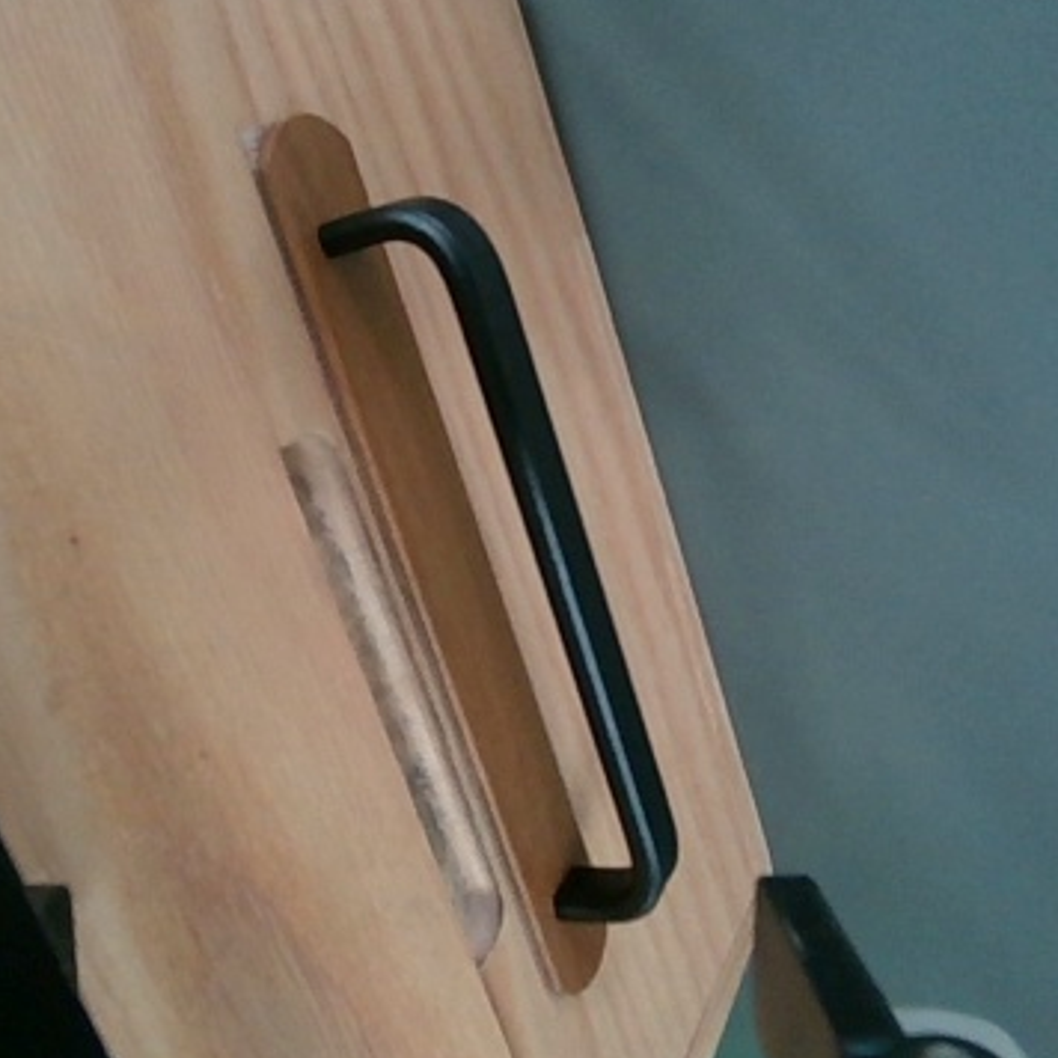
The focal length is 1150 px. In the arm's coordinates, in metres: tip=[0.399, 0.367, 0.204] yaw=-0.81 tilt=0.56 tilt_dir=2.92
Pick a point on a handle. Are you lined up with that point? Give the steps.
Handle: at (598, 896)
Spot straight below the gripper: (798, 396)
Gap right in the picture ≈ -0.008 m
Gap up in the picture ≈ -0.084 m
Picture right, in the arm's axes = (cos(yaw), sin(yaw)) = (cos(-0.81), sin(-0.81)) = (0.689, -0.724)
Picture up, in the arm's axes = (-sin(yaw), cos(yaw)) = (0.724, 0.689)
Move = gap right × picture right + gap up × picture up = -0.008 × (0.689, -0.724) + (-0.084) × (0.724, 0.689) = (-0.066, -0.052) m
New position = tip + move = (0.399, 0.367) + (-0.066, -0.052) = (0.333, 0.315) m
Length of the move = √((-0.066)² + (-0.052)²) = 0.084 m
Lined up (within 0.02 m)? 0.084 ≥ 0.02, so no
